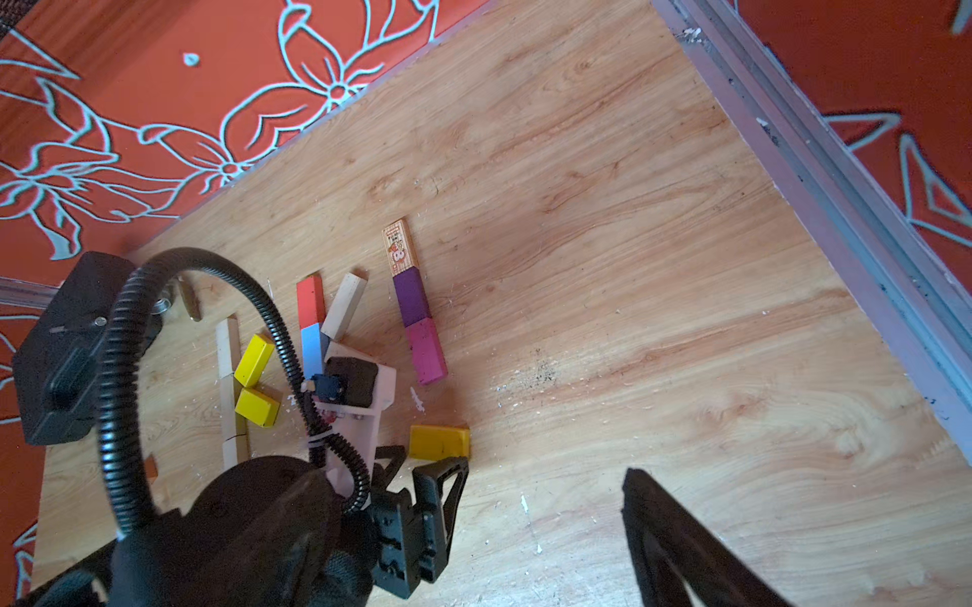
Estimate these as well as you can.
Question: As seen from the camera, a string stretched from the purple block at (411,297) to the gripper would run in which direction, right or left?
Answer: right

Question: If the gripper must move away from the patterned bar at (401,249), should it shift right or left in this view?
Answer: right

